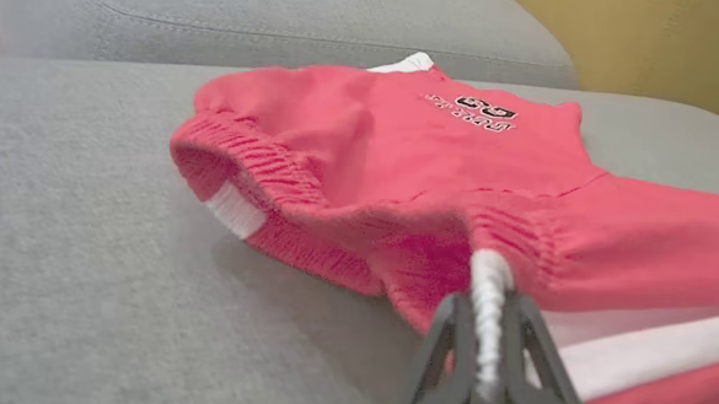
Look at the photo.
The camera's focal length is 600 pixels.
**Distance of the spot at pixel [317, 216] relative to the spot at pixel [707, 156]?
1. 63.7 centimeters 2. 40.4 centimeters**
2.

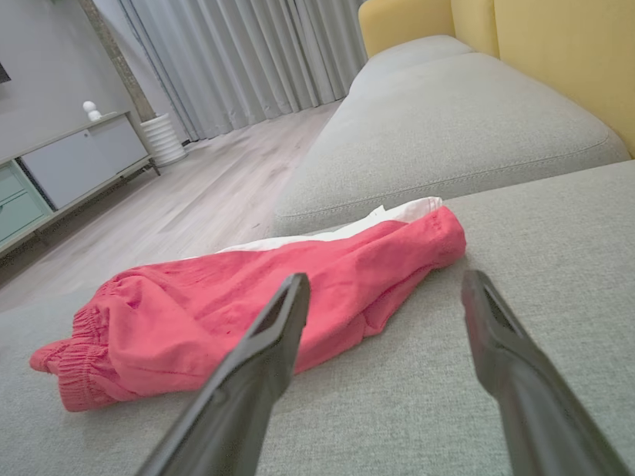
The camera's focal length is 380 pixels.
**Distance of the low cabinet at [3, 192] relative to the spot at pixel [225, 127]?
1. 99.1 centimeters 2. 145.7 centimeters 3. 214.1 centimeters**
3.

